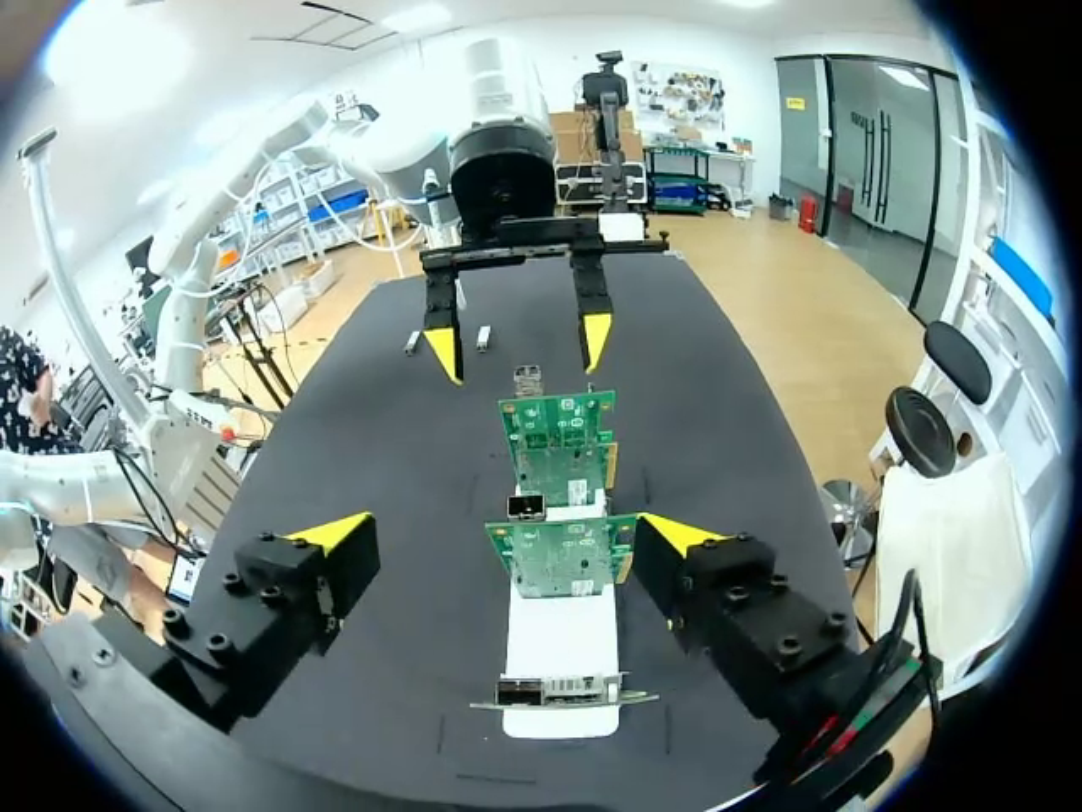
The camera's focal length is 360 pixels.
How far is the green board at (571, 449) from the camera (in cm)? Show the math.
Physical size ≈ 6.7 cm
Endpoints: (511, 454), (616, 446)
Size in the image = √((616 − 511)² + (454 − 446)²) = 105 px
Depth = focal length × physical size ÷ size in the image = 360 × 6.7 ÷ 105 = 23.0 cm
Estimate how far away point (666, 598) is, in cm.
7.7
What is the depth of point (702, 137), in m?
2.846
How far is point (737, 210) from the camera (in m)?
2.979
